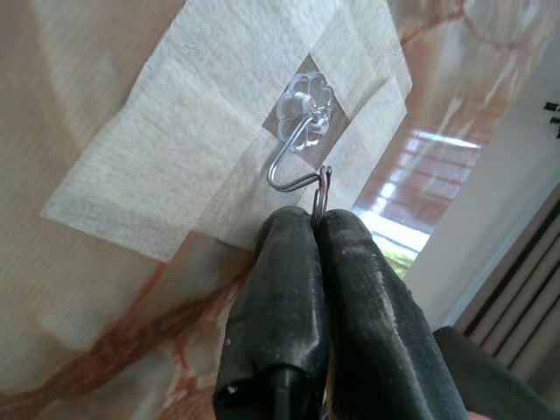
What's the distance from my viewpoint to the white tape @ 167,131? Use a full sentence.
From the viewpoint of this photo, the white tape @ 167,131 is 8 centimeters away.
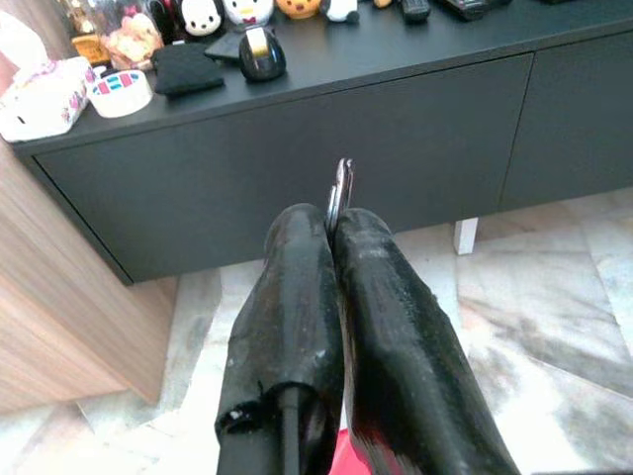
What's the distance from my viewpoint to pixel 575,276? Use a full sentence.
From the viewpoint of this photo, pixel 575,276 is 93 centimeters away.
